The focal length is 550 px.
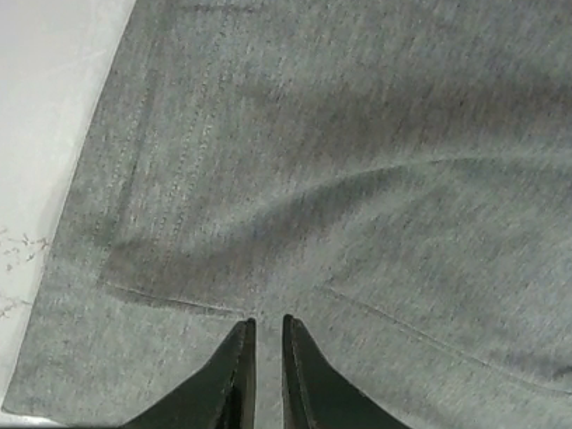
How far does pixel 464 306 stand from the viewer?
0.795 feet

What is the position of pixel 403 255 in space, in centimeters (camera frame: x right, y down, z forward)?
(4.9, 1.7, 22.9)

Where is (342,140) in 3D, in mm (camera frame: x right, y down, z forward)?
(21, -27, 205)

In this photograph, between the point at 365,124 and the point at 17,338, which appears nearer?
the point at 365,124

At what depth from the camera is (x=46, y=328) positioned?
0.249 metres

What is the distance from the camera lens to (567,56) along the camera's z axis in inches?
7.52

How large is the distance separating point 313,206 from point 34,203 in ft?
0.367

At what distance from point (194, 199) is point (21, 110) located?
70 mm

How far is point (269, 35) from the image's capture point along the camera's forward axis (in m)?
0.189

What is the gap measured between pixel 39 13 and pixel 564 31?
0.173 meters

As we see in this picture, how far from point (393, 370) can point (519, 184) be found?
10.7 cm

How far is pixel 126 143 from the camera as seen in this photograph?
20.5 cm

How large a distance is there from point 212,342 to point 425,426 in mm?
122

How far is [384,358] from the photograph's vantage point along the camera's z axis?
257 millimetres

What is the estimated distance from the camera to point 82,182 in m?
0.214

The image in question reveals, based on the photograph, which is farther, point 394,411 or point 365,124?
point 394,411

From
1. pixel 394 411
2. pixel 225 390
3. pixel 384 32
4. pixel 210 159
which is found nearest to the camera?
pixel 225 390

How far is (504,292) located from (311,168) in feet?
0.337

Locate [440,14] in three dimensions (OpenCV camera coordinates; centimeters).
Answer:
(5.0, -6.5, 18.6)

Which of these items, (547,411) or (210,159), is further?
(547,411)

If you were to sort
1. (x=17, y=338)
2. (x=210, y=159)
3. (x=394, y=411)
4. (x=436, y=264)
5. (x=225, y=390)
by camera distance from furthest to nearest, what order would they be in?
(x=394, y=411) > (x=17, y=338) > (x=436, y=264) > (x=210, y=159) > (x=225, y=390)

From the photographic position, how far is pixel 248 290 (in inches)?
9.34

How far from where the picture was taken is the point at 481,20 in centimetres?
18.7
